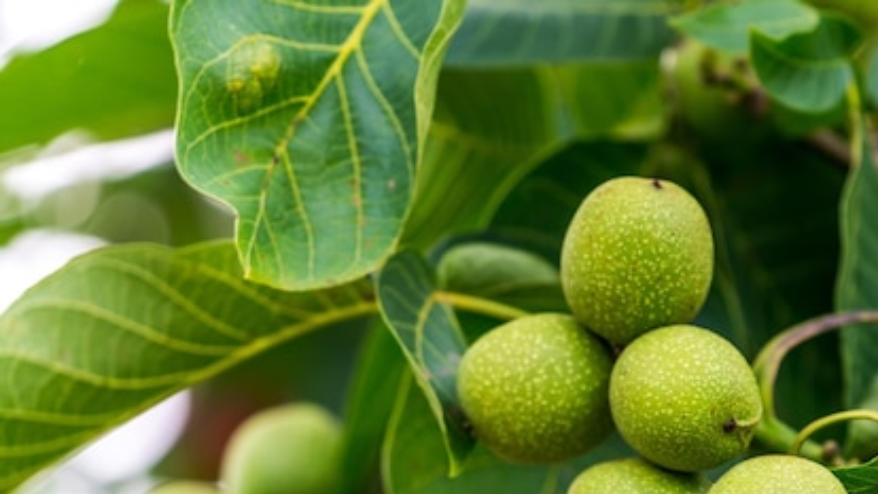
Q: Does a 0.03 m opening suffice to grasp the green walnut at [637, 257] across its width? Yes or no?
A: no
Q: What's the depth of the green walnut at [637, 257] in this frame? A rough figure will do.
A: I'd say 67 cm.
